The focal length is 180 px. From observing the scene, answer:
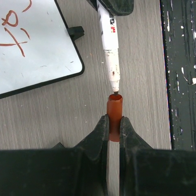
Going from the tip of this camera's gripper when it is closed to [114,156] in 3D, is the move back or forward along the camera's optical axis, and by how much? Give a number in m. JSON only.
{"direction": "back", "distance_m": 0.109}

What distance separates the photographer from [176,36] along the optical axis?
35.0 centimetres

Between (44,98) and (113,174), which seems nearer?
(113,174)

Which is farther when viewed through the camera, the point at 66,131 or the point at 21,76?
the point at 66,131

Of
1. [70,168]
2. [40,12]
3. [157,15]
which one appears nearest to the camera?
[70,168]

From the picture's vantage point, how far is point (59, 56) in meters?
0.312

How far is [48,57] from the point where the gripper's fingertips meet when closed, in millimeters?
194

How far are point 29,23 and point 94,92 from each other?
16.7cm

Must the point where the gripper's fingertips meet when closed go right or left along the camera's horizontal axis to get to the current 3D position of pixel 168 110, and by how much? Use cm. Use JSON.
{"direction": "right", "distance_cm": 13.8}

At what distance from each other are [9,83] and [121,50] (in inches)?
8.52

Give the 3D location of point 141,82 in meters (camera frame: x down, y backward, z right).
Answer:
(-0.033, -0.361, 0.091)

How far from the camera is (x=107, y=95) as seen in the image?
36.8cm

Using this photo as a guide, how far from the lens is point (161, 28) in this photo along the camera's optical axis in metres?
0.352

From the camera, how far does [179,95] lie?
0.356 meters

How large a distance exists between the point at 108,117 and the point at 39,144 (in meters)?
0.293

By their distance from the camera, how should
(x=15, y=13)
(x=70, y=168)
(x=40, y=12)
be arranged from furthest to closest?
(x=40, y=12)
(x=15, y=13)
(x=70, y=168)

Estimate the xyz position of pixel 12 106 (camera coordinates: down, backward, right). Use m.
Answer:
(0.017, -0.383, -0.175)

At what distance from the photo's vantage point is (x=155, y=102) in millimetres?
362

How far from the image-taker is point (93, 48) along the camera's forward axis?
1.195 feet

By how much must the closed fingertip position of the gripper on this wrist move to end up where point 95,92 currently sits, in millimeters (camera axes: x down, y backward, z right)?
(-29, -221, -17)

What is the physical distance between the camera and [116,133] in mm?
101

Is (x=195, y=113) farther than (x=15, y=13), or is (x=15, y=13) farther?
(x=195, y=113)

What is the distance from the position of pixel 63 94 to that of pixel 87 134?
9.8 cm

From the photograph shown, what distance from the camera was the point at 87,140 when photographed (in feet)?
0.291

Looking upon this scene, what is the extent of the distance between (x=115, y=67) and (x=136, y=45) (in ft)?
0.882

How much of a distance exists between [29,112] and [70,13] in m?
0.220

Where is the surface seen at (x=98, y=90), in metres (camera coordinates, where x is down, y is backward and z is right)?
(-0.016, -0.369, 0.002)
